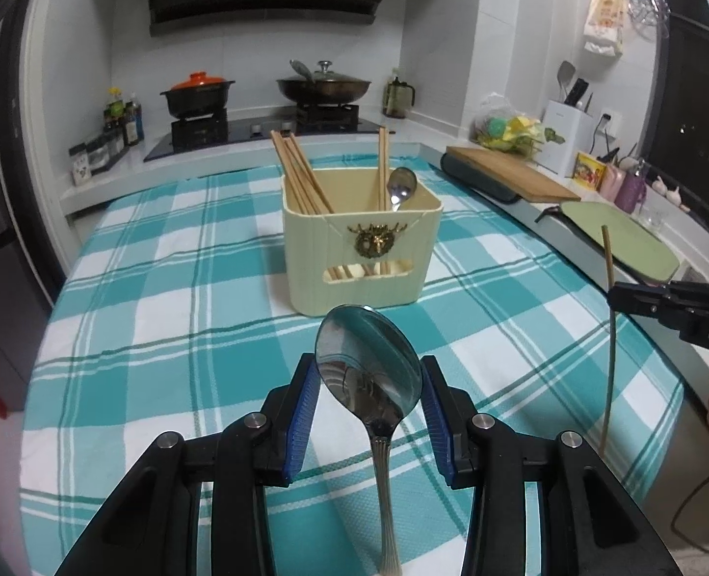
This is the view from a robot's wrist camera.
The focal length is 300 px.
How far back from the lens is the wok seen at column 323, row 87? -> 74.9 centimeters.
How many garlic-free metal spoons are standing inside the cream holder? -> One spoon
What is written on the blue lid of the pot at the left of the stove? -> The lid of that pot is orange, not blue, and no writing can be made out on it.
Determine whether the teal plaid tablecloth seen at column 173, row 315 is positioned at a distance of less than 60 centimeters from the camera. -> Yes.
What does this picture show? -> A gripper holds a metal spoon over a table with a checked cloth, with a utensil holder in front and a kitchen counter and stove behind.
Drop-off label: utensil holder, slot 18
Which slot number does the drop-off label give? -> Slot 18
